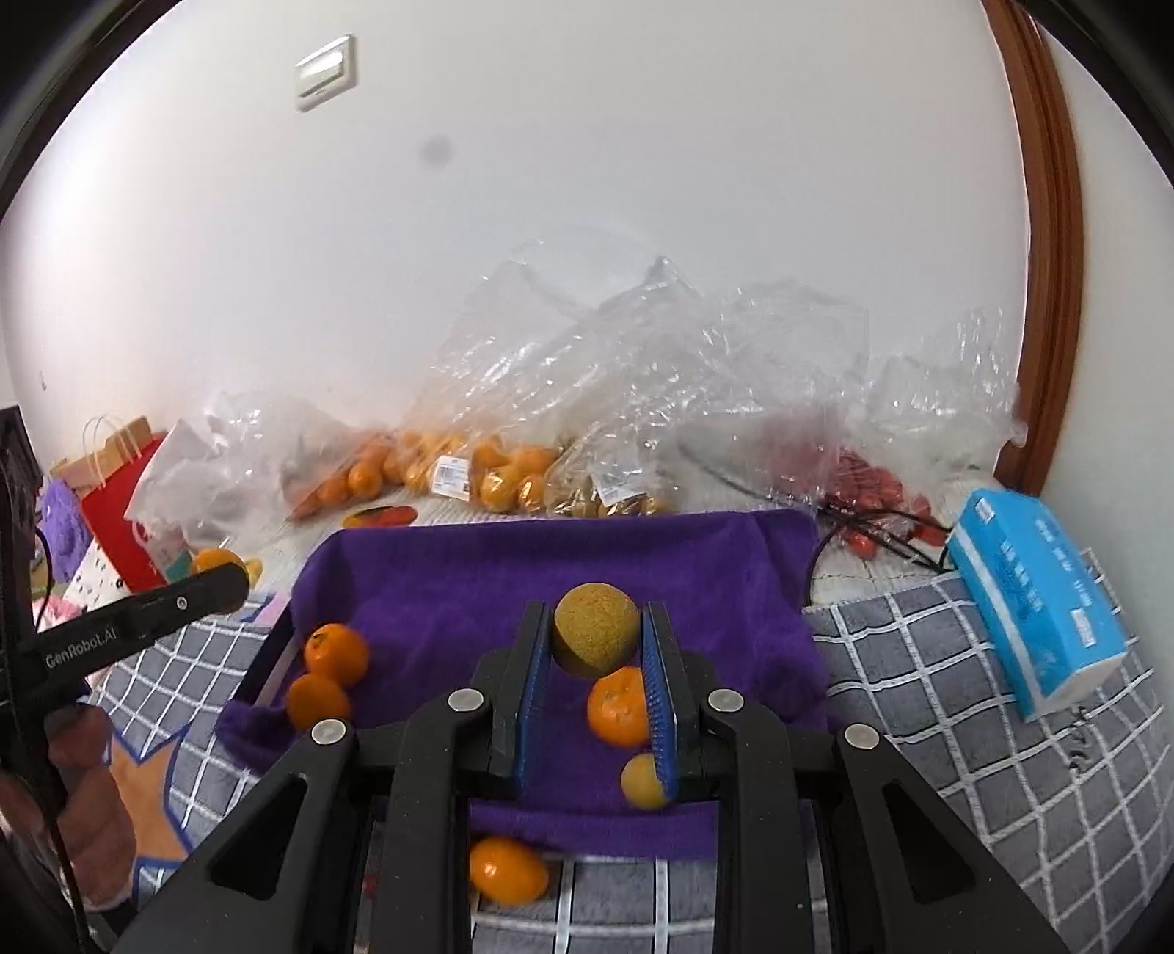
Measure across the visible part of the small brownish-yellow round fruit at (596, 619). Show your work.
True size ~ 2.5 cm
Endpoints: (592, 679), (599, 583)
Size in pixels = sqrt((599 - 592)**2 + (679 - 583)**2) = 96 px
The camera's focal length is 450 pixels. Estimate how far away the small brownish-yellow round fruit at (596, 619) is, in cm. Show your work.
Depth = focal length * true size / size in pixels = 450 * 2.5 / 96 = 11.7 cm
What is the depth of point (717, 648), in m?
0.250
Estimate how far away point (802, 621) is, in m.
0.217
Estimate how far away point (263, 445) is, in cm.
32.9
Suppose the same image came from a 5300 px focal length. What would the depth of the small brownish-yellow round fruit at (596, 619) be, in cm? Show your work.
Depth = focal length * true size / size in pixels = 5300 * 2.5 / 96 = 138.0 cm
